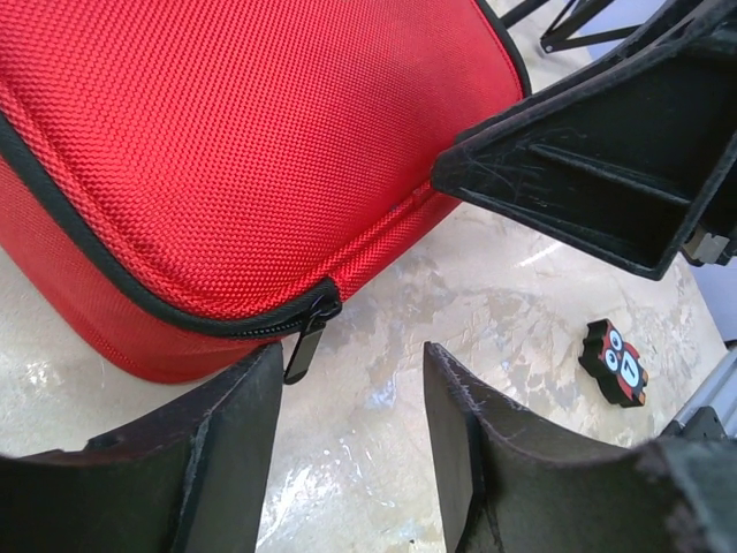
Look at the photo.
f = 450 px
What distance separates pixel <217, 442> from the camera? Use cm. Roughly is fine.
Roughly 8 cm from the viewpoint.
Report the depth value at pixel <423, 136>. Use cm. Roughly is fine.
About 18 cm from the camera.
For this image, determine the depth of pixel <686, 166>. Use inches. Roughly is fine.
Somewhere near 5 in.
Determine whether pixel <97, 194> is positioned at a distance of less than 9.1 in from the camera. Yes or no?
yes
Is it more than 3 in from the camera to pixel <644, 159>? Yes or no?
yes
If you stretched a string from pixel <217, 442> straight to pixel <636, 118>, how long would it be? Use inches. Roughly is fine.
I get 5 in.
